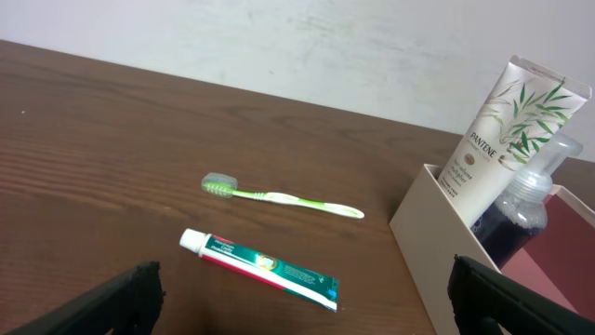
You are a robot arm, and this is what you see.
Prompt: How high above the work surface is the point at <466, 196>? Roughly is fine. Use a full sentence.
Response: The point at <466, 196> is 4 in above the work surface.

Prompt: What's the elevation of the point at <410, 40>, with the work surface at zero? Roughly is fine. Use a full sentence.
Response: Measured up from the work surface, the point at <410, 40> is at 6 in.

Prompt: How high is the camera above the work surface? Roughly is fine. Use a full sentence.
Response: The lens's height over the work surface is 9 in.

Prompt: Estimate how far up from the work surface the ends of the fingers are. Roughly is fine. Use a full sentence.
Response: To bring its tips level with the work surface, the hand must descend 6 in.

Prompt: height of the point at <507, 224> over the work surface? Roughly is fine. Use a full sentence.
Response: The point at <507, 224> is 4 in above the work surface.

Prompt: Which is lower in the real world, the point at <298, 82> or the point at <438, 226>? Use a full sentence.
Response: The one that's lower is the point at <298, 82>.

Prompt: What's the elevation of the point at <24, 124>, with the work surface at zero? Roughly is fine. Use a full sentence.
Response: The point at <24, 124> is 0 in above the work surface.

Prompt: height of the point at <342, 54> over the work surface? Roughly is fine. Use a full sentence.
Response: Measured up from the work surface, the point at <342, 54> is at 4 in.

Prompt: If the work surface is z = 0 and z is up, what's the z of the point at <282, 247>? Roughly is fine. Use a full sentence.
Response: The point at <282, 247> is 0 in above the work surface.

